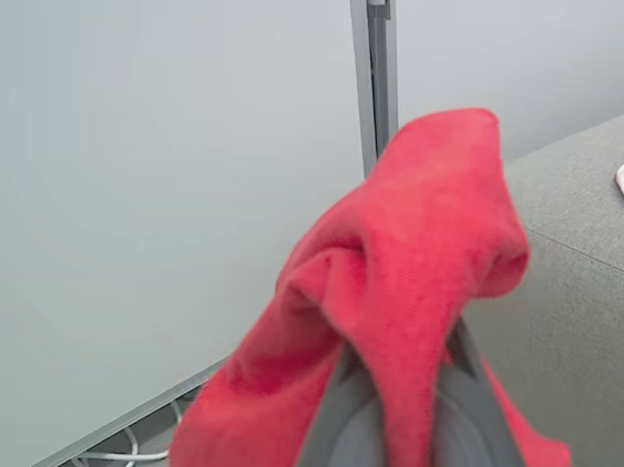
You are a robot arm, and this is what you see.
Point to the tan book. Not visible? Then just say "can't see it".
can't see it
Find the cloth. Give the pixel, then the depth in m. Not visible? Then just say "can't see it".
(399, 241), 0.08 m
